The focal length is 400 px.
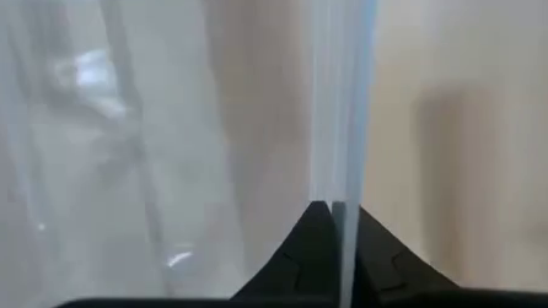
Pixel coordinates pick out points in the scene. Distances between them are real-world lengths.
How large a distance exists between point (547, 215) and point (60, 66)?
252mm

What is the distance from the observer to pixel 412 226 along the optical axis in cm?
20.5

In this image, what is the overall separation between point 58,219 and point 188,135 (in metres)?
0.082

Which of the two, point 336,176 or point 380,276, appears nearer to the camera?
point 380,276

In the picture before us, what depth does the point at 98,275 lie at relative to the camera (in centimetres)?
21.5

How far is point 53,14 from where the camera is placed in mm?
180

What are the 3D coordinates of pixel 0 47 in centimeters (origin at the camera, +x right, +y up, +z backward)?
(-12.5, 4.9, -18.4)

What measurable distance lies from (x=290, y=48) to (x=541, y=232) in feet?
0.532

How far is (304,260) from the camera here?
72 mm

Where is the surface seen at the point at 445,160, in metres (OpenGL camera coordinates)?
(0.085, -0.003, -0.195)

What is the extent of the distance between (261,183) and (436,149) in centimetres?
8.8

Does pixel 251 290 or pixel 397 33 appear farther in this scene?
pixel 397 33

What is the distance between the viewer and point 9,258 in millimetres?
213

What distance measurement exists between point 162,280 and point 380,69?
15.6 cm

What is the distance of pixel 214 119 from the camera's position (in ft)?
0.628

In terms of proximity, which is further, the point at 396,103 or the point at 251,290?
the point at 396,103

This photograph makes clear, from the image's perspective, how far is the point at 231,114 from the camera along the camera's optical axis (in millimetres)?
191

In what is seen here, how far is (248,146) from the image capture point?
195 millimetres

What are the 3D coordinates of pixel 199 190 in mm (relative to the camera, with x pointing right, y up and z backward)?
(-37, -18, -201)

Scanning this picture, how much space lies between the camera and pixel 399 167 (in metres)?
0.197

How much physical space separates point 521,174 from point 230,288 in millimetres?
162
